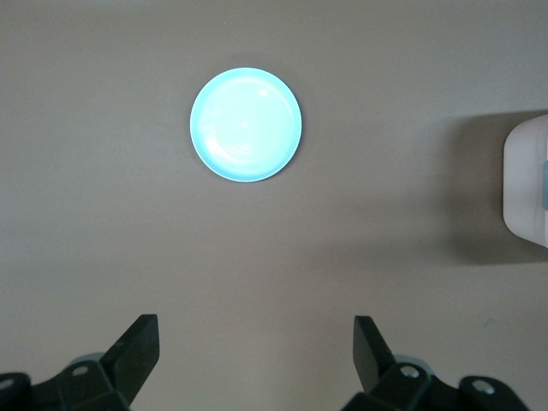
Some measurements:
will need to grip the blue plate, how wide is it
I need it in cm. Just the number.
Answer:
19
